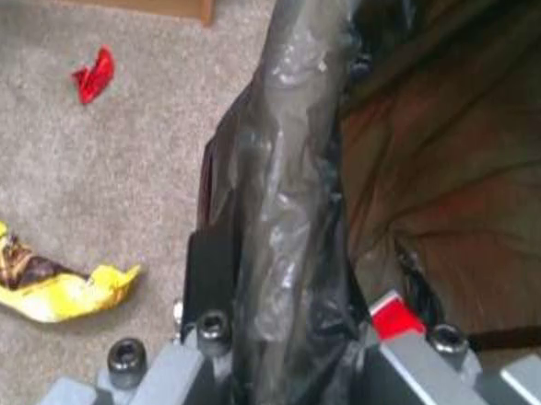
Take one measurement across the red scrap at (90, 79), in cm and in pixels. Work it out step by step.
Actual span: about 6.6 cm
Edges: (77, 92), (113, 59)
Span in the image = sqrt((113 - 77)^2 + (92 - 59)^2) = 49 px
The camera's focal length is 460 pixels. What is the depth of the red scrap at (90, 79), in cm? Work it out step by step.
Distance = focal length * actual span / span in the image = 460 * 6.6 / 49 = 62.0 cm
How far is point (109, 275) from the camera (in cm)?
41.6
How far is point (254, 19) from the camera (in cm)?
74.0
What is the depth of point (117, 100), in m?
0.628
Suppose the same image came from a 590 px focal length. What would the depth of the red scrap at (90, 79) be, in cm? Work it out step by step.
Distance = focal length * actual span / span in the image = 590 * 6.6 / 49 = 79.5 cm
